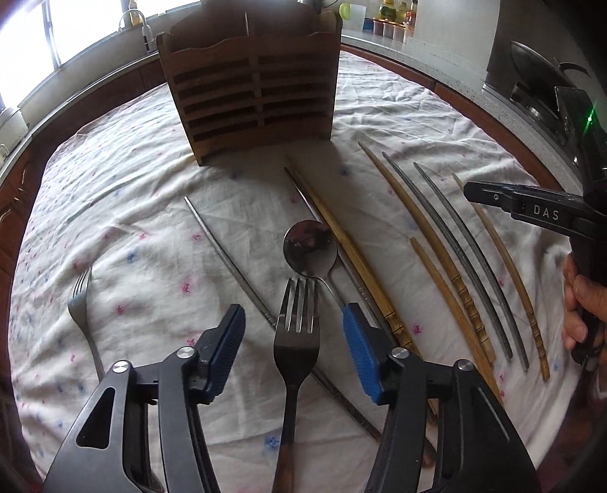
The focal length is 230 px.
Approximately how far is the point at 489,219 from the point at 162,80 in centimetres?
128.0

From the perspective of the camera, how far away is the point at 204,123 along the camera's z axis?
0.175 metres

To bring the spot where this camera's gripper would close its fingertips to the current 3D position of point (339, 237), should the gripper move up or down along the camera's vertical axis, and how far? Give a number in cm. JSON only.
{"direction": "up", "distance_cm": 4.2}

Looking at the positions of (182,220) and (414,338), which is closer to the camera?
(414,338)

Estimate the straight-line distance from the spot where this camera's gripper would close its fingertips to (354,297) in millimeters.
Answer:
40

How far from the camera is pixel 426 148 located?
223 mm

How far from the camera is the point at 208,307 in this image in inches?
5.27

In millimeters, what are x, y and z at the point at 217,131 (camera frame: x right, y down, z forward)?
(-68, -107, 187)

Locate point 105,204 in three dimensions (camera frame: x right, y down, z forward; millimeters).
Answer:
(-197, -46, 186)

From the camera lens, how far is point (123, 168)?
21.6 centimetres

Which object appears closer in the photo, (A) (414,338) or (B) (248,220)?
(A) (414,338)

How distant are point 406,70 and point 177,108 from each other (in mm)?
578

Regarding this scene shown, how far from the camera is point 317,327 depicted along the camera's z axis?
118mm

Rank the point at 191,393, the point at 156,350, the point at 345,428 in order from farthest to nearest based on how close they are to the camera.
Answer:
the point at 156,350, the point at 345,428, the point at 191,393

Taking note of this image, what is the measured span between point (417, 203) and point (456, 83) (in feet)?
1.382

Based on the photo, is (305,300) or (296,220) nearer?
(305,300)

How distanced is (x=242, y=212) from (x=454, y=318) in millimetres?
172

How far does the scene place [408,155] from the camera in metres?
0.214

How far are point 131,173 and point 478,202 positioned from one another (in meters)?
0.351

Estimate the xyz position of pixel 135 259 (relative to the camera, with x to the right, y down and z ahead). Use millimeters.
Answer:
(-121, 8, 152)

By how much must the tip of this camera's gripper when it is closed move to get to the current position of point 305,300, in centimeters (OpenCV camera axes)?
(0.8, -0.5, 0.2)

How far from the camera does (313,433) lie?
96 mm

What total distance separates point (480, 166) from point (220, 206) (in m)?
0.308

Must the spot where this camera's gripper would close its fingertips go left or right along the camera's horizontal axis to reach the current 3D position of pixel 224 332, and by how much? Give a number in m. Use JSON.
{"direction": "left", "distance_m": 0.027}

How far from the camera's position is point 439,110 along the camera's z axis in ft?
0.946

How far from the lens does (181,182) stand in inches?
7.57

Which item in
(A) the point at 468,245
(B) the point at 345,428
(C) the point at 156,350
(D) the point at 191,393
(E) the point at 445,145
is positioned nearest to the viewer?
(D) the point at 191,393
